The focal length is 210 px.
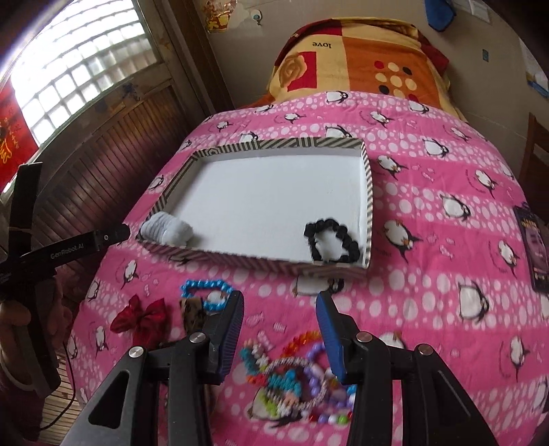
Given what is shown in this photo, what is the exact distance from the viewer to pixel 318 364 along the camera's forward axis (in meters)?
0.171

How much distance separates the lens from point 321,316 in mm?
106

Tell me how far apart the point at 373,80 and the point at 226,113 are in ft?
1.355

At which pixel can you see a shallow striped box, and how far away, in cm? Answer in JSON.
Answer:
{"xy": [370, 192], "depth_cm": 23.2}

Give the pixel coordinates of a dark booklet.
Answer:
(535,247)

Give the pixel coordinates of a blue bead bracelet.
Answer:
(206,292)

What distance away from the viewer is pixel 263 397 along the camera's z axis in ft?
0.524

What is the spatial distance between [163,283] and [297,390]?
223mm

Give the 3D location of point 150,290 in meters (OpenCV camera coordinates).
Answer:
(-0.183, 0.068, 0.264)

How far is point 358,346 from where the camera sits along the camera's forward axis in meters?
0.071

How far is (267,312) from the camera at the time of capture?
213 millimetres

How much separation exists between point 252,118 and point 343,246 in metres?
0.423

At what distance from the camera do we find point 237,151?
37.3 centimetres

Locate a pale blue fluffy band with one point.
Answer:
(168,231)

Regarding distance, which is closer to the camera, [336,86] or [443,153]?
[443,153]

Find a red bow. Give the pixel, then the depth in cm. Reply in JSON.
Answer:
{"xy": [144, 316], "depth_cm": 22.3}

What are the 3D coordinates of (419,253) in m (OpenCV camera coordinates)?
(0.167, 0.011, 0.207)

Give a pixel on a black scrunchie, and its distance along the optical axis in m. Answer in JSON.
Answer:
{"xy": [331, 245], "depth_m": 0.237}

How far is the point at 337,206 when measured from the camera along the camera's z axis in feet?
0.880

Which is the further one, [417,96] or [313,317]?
[417,96]

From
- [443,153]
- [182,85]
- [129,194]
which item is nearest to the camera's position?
[443,153]

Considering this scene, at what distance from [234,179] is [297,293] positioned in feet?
0.760

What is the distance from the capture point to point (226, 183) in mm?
351
